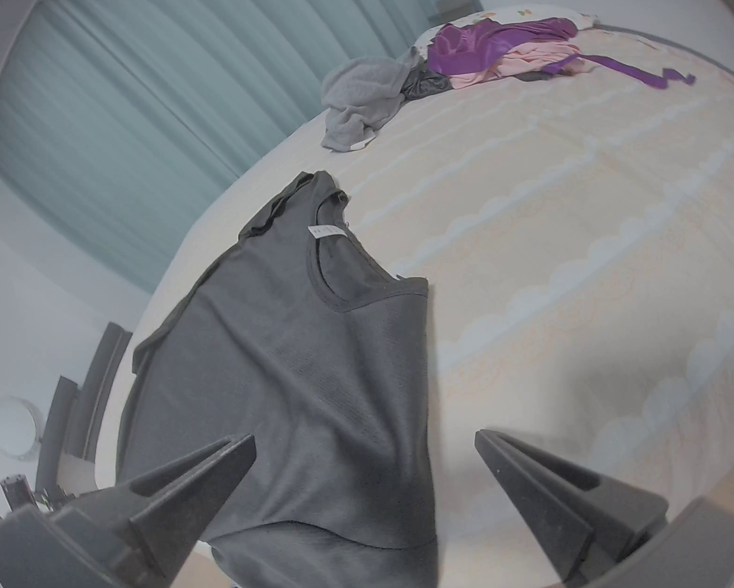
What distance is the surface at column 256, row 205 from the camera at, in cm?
50.1
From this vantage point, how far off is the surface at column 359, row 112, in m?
0.350
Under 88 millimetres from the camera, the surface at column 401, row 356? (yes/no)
no
